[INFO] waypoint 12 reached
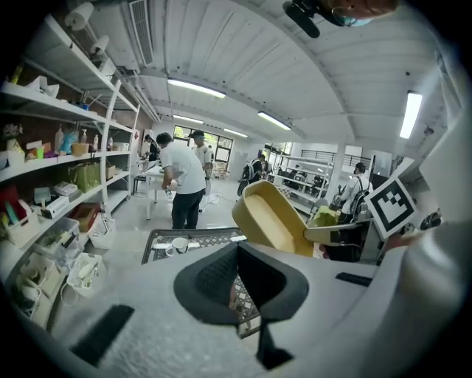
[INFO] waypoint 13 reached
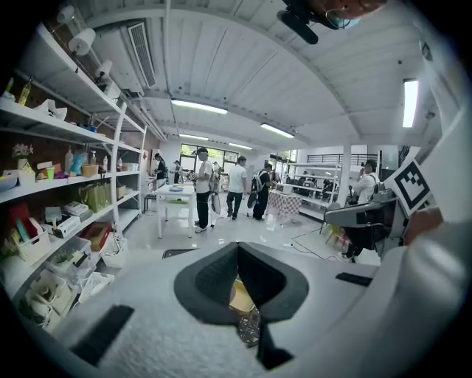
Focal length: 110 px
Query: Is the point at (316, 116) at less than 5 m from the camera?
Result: yes
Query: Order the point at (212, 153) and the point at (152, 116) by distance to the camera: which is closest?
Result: point at (152, 116)
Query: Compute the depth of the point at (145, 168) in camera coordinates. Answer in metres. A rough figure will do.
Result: 2.3
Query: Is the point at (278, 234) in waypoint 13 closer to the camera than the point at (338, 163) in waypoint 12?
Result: yes
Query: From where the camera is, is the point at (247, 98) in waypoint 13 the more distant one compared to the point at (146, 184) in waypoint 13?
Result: no
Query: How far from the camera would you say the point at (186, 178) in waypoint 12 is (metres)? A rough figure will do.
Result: 1.1
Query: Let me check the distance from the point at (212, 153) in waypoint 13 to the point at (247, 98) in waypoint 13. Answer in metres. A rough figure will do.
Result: 3.1
